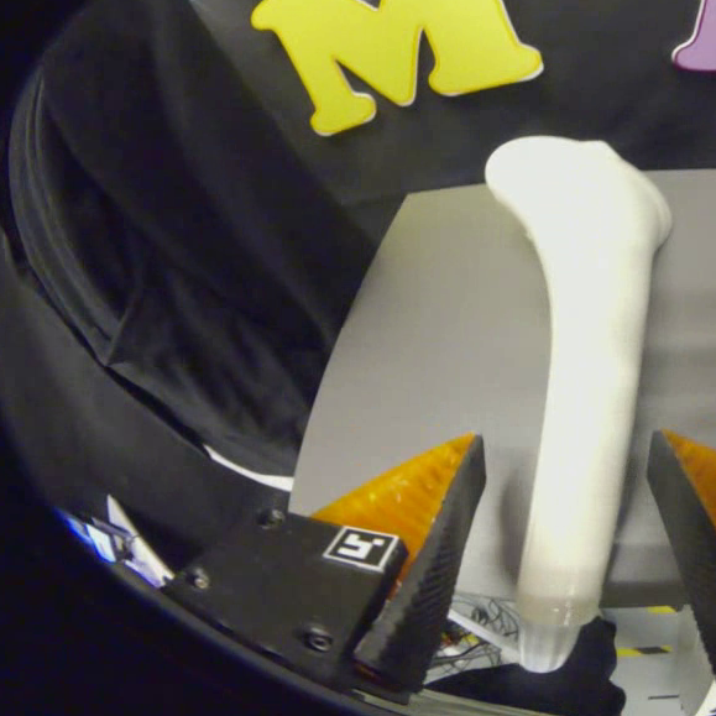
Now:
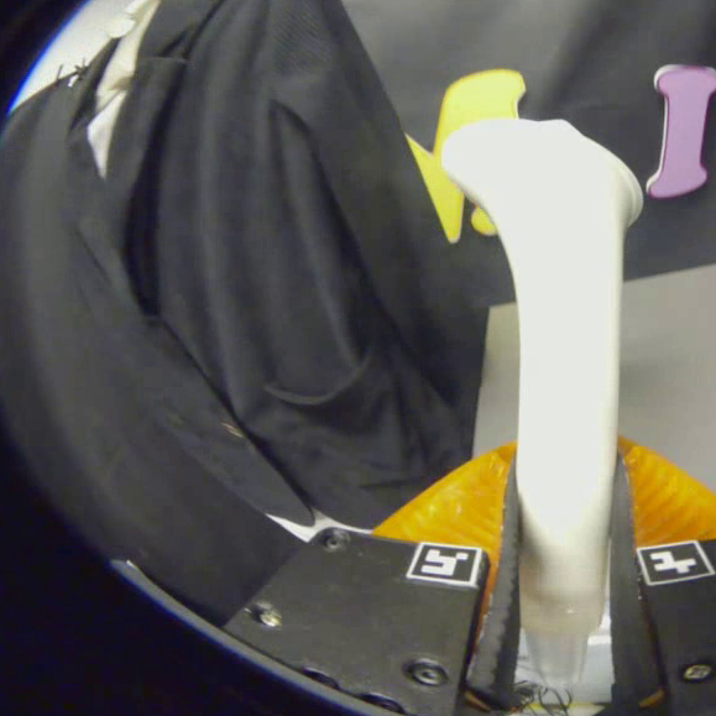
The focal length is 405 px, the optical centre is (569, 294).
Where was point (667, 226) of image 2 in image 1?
[700, 104]
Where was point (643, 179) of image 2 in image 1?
[669, 47]
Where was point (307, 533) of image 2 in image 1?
[219, 464]
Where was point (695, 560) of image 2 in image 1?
on the gripper
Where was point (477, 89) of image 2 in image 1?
out of view
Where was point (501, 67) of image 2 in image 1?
out of view
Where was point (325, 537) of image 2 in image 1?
on the gripper
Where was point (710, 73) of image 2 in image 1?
out of view
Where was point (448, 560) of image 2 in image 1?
on the gripper
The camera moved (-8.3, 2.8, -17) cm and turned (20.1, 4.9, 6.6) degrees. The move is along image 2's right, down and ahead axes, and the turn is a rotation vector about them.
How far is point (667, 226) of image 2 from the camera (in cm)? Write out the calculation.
In image 1: (700, 104)
Lens distortion: too large to triangulate
Depth by eye ≈ 81.3 cm
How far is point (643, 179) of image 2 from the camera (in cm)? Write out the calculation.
In image 1: (669, 47)
Lens distortion: too large to triangulate
Depth by eye ≈ 74.2 cm
